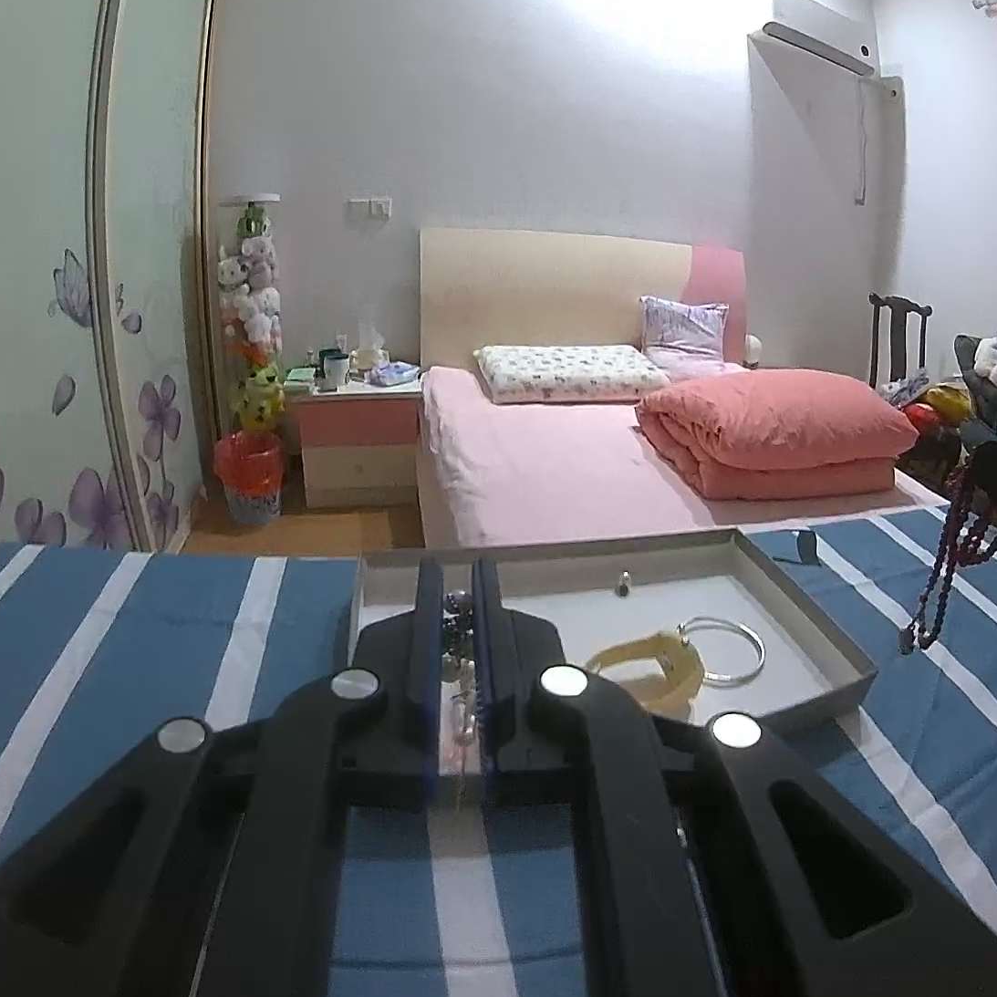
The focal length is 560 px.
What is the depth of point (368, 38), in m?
1.841
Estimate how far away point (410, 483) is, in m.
2.087
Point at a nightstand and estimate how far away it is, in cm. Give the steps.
Pixel: (359, 432)
Edges: (354, 382), (357, 507)
Size in the image = √((357 - 354)² + (507 - 382)²) = 125 px
Physical size ≈ 47.5 cm
Depth = focal length · physical size / size in the image = 560 · 47.5 / 125 = 212.8 cm
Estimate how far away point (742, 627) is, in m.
0.367
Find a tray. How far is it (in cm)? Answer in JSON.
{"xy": [815, 676], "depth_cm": 30.8}
